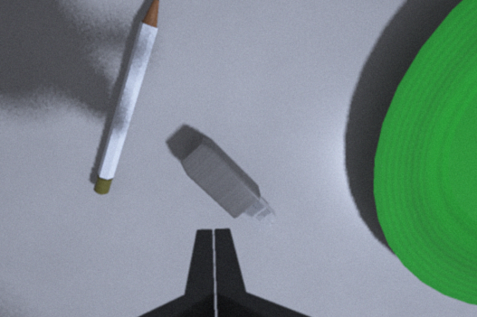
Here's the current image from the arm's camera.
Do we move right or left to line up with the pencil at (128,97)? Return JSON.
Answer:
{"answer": "left"}
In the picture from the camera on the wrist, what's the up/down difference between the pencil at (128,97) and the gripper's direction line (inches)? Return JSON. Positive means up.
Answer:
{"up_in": 1.4}
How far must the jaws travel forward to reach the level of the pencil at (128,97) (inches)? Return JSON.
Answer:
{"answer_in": 2.5}
